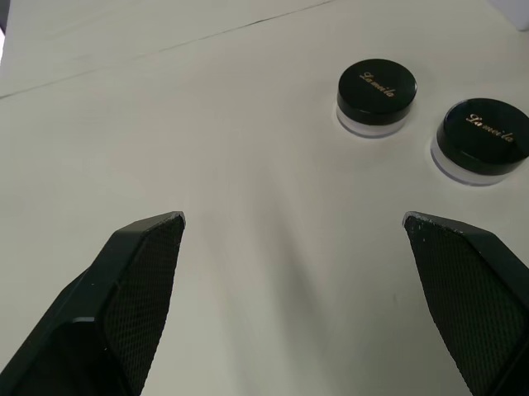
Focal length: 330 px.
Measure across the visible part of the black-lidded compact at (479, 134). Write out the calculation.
Actual size ≈ 5.5 cm
Edge pixels: (479, 98), (479, 185)
Size in pixels = 185 - 98 = 87 px
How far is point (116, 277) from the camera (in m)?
0.060
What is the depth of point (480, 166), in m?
0.185
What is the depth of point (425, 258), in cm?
9.0
